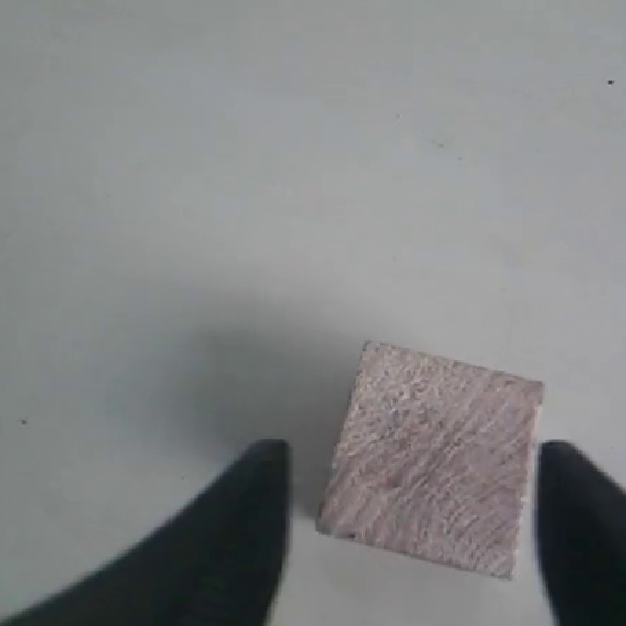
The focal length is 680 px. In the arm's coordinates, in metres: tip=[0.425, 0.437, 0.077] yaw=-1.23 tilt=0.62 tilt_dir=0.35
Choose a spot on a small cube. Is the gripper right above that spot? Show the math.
Small cube: at (432, 458)
Going straight down, the gripper lands at: (405, 481)
Gap right in the picture ≈ 0.006 m
Gap up in the picture ≈ 0.005 m
Picture right, in the arm's axes = (cos(yaw), sin(yaw)) = (cos(-1.23), sin(-1.23)) = (0.334, -0.942)
Picture up, in the arm's axes = (-sin(yaw), cos(yaw)) = (0.942, 0.334)
Move = gap right × picture right + gap up × picture up = 0.006 × (0.334, -0.942) + 0.005 × (0.942, 0.334) = (0.007, -0.004) m
Goal = tip + move = (0.425, 0.437) + (0.007, -0.004) = (0.432, 0.433) m
Distance to move = √(0.007² + (-0.004)²) = 0.008 m
Lined up (within 0.02 m)? 0.008 < 0.02, so yes
